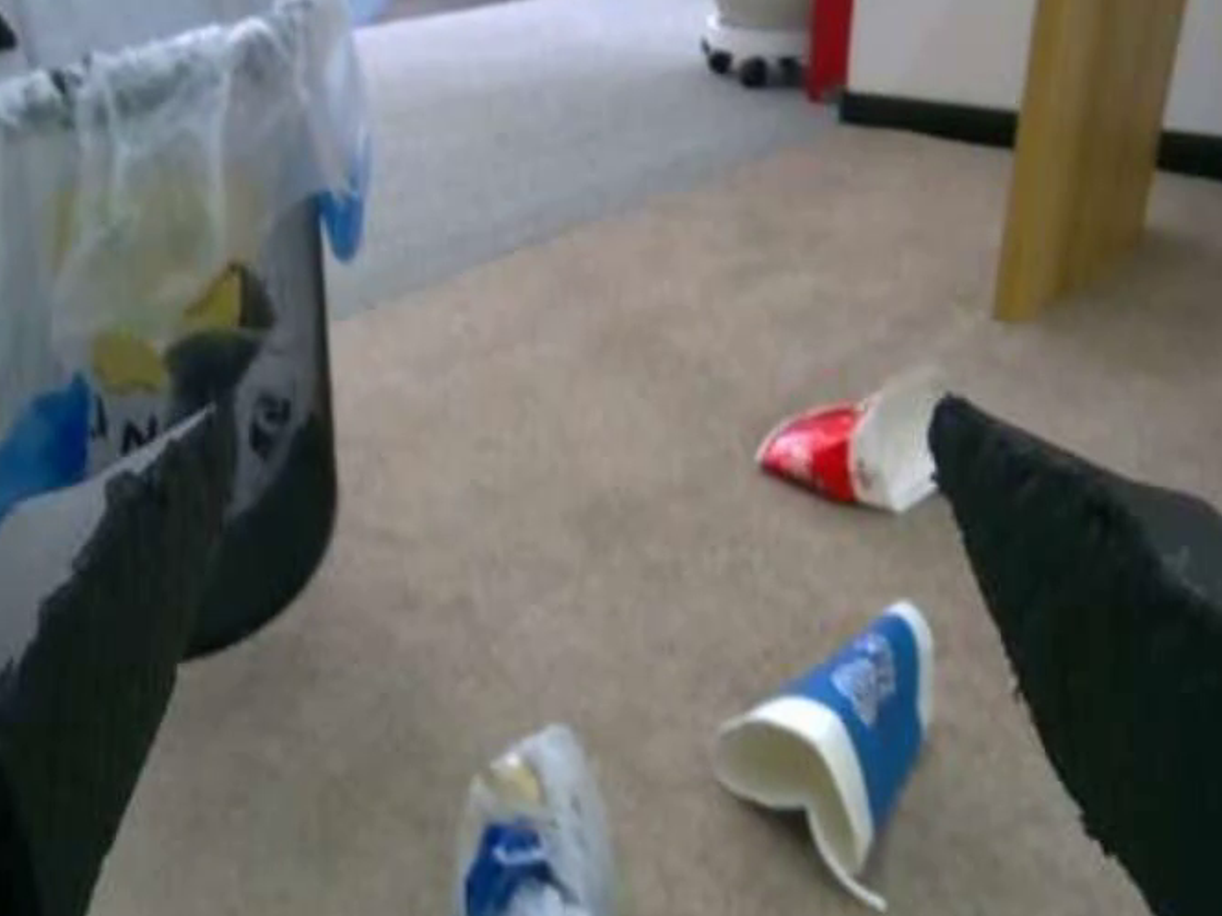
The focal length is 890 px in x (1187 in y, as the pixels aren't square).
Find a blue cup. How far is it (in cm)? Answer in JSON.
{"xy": [837, 719], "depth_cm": 42.6}
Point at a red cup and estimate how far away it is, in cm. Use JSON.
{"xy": [845, 446], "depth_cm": 66.9}
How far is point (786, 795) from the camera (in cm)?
44.5
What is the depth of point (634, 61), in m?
2.314
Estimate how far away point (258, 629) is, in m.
0.605
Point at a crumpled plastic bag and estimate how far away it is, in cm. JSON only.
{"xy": [542, 883], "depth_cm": 36.8}
